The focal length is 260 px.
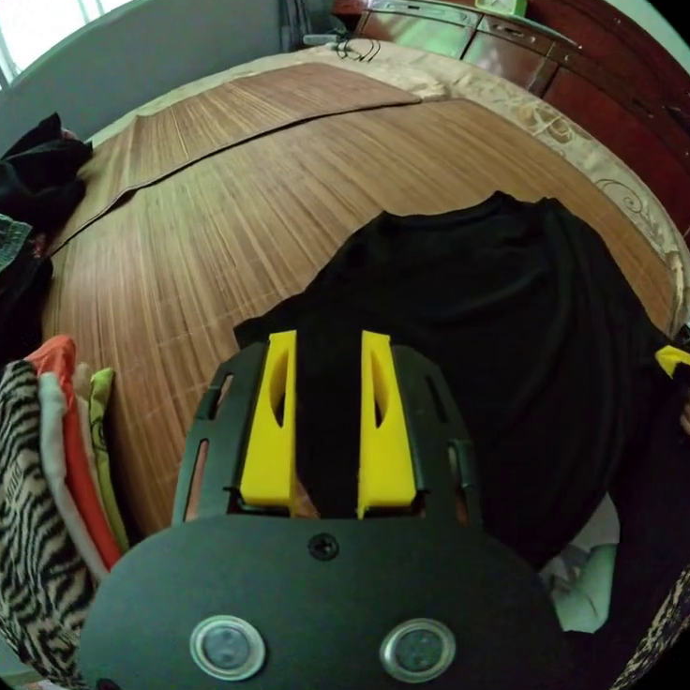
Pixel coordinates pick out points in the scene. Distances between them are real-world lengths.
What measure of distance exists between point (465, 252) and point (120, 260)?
1.564 feet

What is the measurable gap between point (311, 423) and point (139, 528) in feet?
0.70

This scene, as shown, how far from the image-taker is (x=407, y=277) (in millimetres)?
272

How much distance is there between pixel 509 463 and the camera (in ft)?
0.65

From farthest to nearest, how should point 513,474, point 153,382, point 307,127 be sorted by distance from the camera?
point 307,127 > point 153,382 > point 513,474

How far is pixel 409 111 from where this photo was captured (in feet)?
1.51

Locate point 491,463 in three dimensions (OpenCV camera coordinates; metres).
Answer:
(0.128, 0.102, 0.197)

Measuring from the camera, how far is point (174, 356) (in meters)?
0.24

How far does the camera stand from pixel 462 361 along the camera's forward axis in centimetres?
23.6

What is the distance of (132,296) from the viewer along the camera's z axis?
10.60 inches

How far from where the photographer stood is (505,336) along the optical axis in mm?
245

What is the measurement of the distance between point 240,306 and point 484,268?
278mm

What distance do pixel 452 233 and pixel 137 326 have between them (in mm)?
400

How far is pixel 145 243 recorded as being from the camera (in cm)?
30.2

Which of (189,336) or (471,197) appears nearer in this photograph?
(189,336)

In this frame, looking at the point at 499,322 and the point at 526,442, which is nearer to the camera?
the point at 526,442

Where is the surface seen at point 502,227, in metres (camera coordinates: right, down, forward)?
(0.217, -0.158, 0.307)

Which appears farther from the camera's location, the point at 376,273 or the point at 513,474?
the point at 376,273

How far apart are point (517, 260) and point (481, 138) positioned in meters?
0.37

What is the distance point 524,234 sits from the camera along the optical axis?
304 mm

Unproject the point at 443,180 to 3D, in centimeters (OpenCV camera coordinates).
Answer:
(15.7, -25.3, 34.9)

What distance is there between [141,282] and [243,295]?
0.519 ft

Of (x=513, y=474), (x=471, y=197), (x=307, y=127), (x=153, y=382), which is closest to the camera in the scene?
(x=513, y=474)
